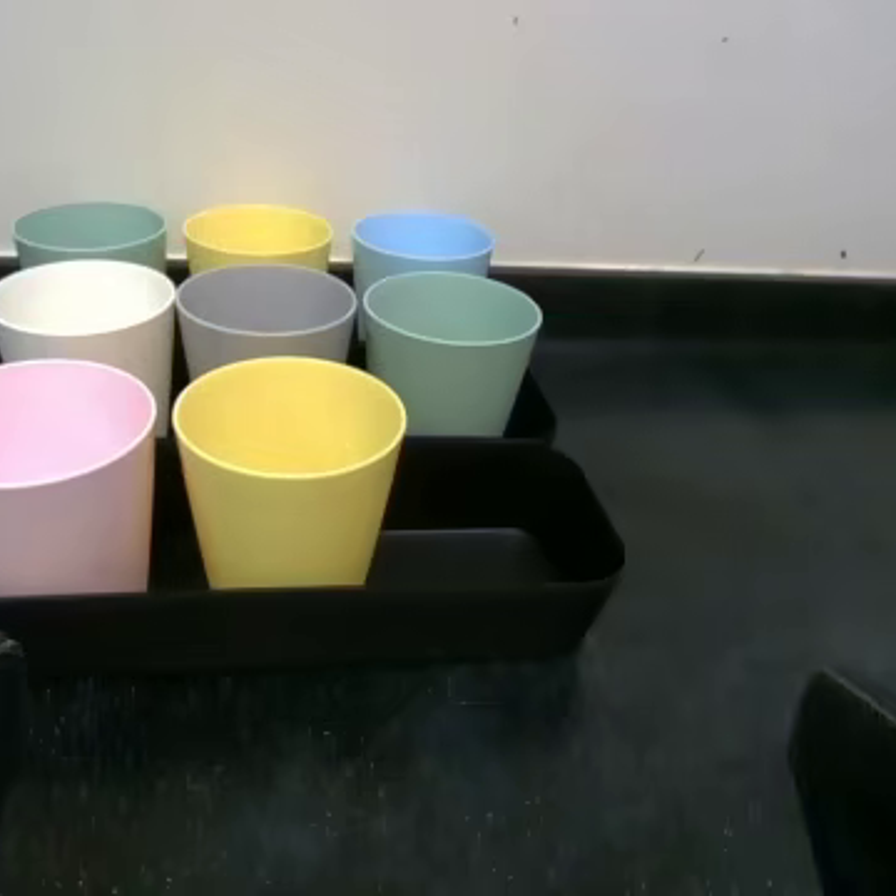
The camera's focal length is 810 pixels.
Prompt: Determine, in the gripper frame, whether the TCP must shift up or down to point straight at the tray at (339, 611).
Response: down

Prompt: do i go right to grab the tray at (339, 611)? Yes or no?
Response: no

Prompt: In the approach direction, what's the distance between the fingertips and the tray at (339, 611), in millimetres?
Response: 142

